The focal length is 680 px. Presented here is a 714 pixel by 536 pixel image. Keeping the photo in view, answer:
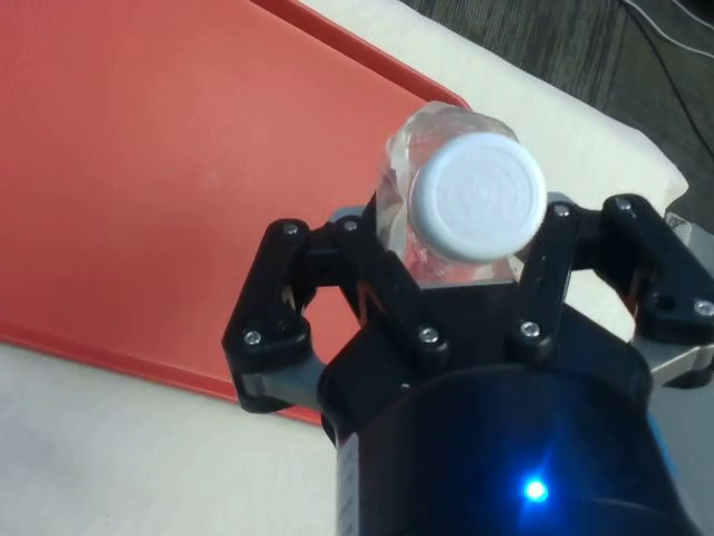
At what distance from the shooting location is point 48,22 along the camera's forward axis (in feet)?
1.28

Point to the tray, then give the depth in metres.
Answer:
[145,169], 0.416 metres

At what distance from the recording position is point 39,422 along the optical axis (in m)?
0.39

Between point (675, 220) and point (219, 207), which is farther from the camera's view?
point (675, 220)

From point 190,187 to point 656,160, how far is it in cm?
43.0

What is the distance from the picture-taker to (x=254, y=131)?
448 millimetres

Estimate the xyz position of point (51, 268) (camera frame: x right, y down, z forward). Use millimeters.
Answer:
(-176, -6, 392)

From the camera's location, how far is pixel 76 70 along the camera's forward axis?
398 mm

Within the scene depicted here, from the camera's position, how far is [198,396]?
431 millimetres

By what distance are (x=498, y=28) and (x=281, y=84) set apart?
1176 millimetres

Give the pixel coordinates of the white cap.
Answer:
(479, 199)

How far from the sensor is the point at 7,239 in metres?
0.38

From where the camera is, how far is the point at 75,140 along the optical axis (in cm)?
39.8

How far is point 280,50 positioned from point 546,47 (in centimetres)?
126.2

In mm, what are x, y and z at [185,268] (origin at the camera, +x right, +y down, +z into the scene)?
(-109, -7, 427)

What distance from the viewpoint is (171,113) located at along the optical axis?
423 mm

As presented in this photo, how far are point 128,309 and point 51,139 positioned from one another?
107mm

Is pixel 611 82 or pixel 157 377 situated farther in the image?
pixel 611 82

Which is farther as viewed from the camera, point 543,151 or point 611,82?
point 611,82
